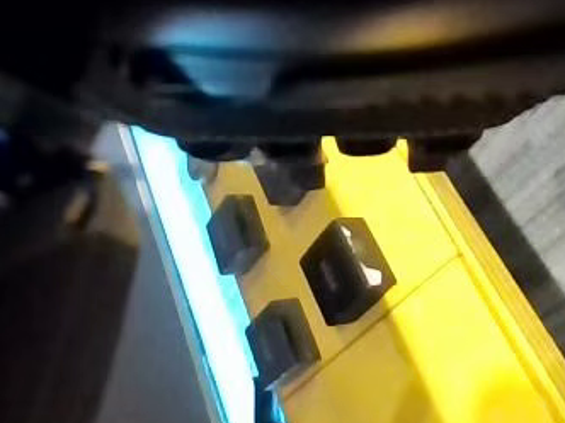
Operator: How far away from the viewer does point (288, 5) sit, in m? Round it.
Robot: 0.06 metres
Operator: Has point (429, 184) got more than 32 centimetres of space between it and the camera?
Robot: yes
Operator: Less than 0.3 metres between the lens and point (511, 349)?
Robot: no
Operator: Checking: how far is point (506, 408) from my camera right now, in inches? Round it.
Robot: 21 inches
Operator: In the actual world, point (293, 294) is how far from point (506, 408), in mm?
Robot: 363 millimetres
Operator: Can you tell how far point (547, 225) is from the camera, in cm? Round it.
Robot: 73 centimetres
